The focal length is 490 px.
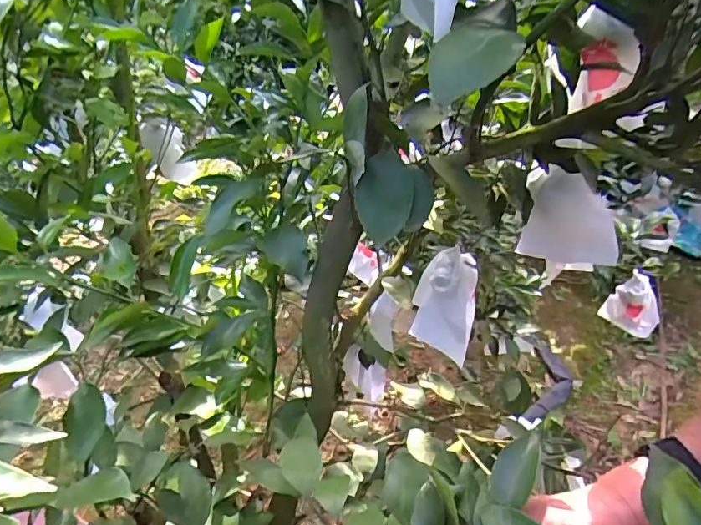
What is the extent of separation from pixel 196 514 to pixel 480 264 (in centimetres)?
80.4

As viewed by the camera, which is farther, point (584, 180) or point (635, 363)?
point (635, 363)

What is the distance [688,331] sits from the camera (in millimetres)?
1654

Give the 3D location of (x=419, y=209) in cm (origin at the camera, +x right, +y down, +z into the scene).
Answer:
(5.4, -4.2, 38.7)

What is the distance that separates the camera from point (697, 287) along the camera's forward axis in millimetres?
1824

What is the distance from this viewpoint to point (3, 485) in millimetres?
229

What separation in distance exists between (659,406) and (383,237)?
4.824 ft

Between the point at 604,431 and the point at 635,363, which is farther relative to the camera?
the point at 635,363

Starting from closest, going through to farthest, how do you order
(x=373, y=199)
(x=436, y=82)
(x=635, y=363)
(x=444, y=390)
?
(x=436, y=82) < (x=373, y=199) < (x=444, y=390) < (x=635, y=363)

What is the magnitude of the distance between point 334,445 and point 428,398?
35.9 centimetres

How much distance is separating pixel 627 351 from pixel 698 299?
0.386 m

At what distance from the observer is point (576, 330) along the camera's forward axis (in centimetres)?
172.6

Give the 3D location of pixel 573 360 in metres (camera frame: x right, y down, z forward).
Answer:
(0.745, 0.326, 1.628)

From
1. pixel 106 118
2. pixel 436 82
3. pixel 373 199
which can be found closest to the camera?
pixel 436 82

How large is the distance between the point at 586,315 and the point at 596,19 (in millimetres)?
1536

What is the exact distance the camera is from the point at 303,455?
463 mm

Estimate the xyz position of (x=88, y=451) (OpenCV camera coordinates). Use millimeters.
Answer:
(-251, 182, 472)

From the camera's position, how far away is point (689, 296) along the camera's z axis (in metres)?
1.773

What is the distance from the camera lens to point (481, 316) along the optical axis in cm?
125.9

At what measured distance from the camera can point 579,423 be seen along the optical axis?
1436mm

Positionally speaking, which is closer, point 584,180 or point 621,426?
point 584,180

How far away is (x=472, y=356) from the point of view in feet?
5.493

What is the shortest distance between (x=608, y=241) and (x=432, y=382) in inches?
10.67
